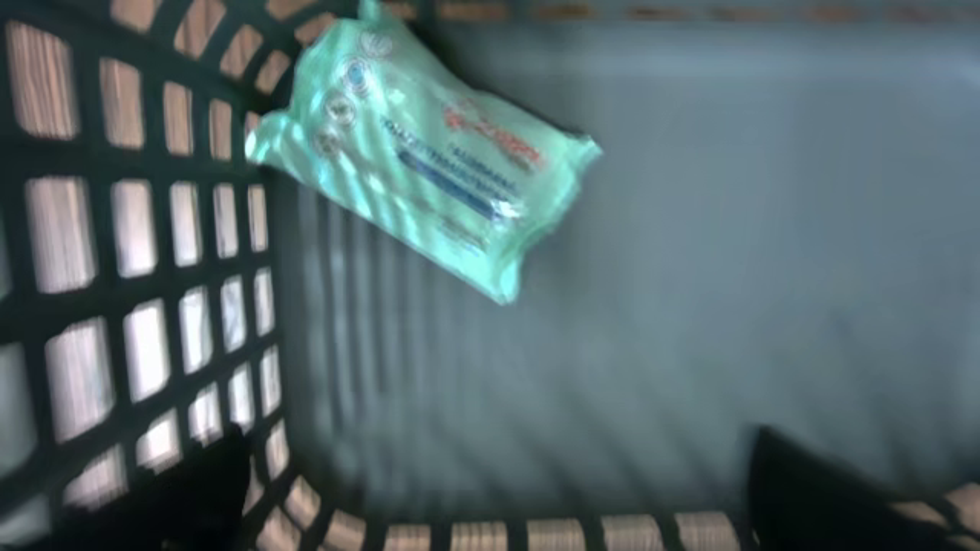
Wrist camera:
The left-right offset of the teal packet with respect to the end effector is 2.4 cm to the left.
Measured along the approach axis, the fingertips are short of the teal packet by 13.2 cm.
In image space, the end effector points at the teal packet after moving up.
